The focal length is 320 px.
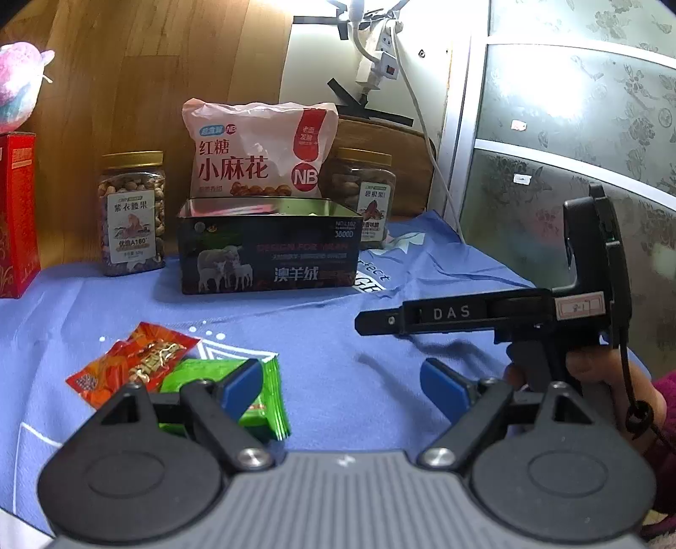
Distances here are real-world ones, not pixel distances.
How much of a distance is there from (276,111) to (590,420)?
1.547 ft

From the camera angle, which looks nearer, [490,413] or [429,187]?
[490,413]

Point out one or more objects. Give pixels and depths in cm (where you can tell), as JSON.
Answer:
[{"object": "red snack packet", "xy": [129, 359], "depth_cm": 17.8}, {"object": "green snack packet", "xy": [262, 406]}, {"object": "nut jar", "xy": [132, 211], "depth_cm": 30.8}, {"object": "pink snack bag", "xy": [258, 152], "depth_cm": 39.1}, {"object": "open dark tin box", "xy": [271, 245], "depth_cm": 31.8}]

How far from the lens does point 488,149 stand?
0.587 metres

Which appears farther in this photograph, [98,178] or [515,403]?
[98,178]

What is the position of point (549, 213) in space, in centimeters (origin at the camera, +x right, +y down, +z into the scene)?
(39.7, -15.1, 50.6)

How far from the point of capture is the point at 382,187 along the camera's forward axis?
48.9 cm

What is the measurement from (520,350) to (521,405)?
4.10 inches

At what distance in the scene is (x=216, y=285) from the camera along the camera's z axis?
1.023 ft

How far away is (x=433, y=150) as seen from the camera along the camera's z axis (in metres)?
0.655

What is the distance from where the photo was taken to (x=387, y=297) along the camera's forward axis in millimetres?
340

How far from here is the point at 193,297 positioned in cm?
29.9

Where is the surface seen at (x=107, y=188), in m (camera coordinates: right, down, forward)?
(-0.283, -0.122, 0.282)

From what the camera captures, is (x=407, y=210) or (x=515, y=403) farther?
(x=407, y=210)

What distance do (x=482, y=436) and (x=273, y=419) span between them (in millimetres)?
116

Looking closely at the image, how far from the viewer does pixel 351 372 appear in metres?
0.222

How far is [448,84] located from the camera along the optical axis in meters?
0.607

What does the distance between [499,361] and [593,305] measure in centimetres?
14.4
